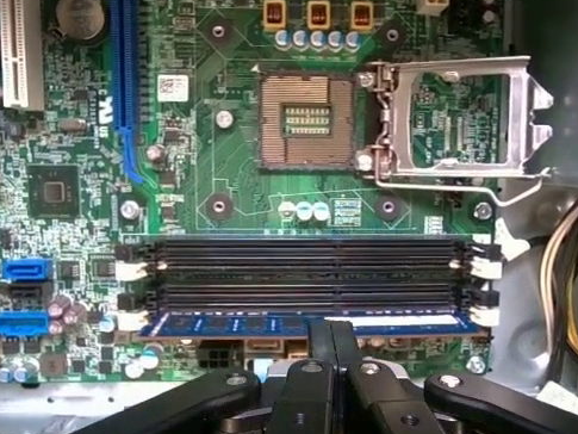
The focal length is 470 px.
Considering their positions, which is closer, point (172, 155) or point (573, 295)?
point (172, 155)

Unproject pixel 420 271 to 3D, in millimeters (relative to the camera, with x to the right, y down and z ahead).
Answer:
(58, 24, 209)

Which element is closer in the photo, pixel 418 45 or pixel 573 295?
pixel 418 45

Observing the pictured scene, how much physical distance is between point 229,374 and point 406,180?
0.127m

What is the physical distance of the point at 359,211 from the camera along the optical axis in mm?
210

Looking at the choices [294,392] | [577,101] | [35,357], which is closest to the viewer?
[294,392]

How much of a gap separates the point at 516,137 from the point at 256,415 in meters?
0.146

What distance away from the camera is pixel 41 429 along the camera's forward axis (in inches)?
8.42

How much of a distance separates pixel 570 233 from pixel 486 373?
0.080 m

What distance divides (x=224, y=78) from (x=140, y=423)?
148 millimetres

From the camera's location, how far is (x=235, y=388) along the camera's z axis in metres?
0.109

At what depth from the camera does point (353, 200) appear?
0.209 metres

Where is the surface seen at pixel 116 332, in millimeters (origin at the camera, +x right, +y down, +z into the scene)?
(-77, 52, 213)

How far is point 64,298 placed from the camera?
0.210 metres

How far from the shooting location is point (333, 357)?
136 millimetres

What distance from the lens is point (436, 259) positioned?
0.208 m

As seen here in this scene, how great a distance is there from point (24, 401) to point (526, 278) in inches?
9.76

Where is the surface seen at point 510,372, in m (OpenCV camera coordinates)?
(0.110, 0.077, 0.232)

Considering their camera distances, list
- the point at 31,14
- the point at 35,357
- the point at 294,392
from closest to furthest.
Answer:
the point at 294,392, the point at 31,14, the point at 35,357

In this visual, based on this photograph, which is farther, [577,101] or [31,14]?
[31,14]

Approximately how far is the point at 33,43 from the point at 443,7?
0.557 feet

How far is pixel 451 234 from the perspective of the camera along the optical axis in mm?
212

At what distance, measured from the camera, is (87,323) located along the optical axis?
213mm
